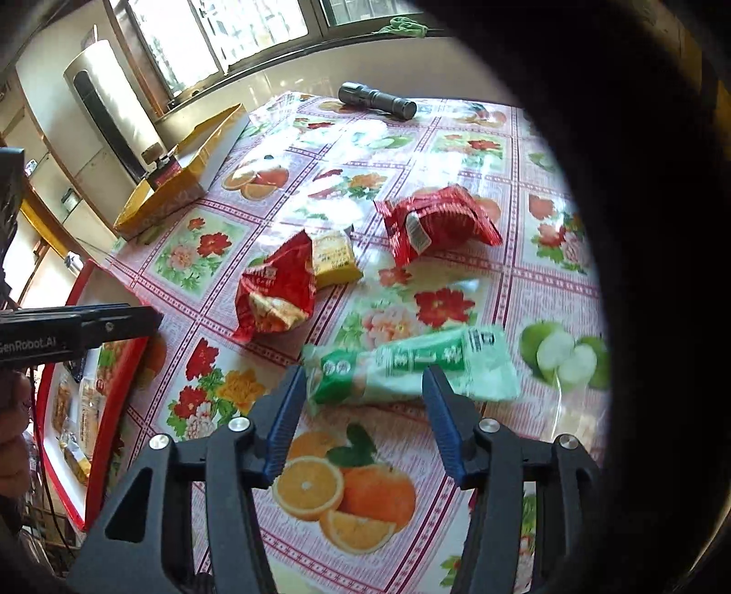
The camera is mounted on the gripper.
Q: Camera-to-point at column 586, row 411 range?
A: 5.0 inches.
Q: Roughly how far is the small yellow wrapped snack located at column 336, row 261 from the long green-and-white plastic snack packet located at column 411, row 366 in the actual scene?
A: 4.1 inches.
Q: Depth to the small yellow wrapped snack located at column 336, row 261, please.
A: 8.5 inches.
